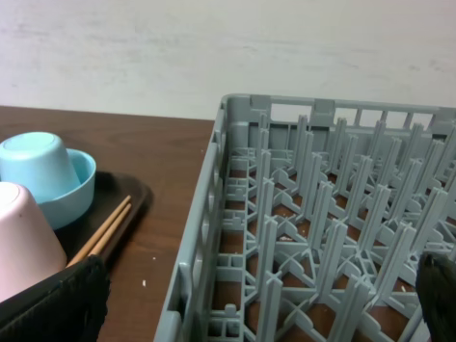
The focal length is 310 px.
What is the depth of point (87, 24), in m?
0.514
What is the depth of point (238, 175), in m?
0.417
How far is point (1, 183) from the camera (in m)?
0.252
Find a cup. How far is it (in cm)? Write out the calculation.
Position in the image: (34, 163)
Edge pixels: (21, 134), (48, 200)
Size in the image = √((48 − 21)² + (200 − 134)²) = 71 px
True size ≈ 7.3 cm
Distance from the camera = focal length × true size ÷ size in the image = 310 × 7.3 ÷ 71 = 31.9 cm
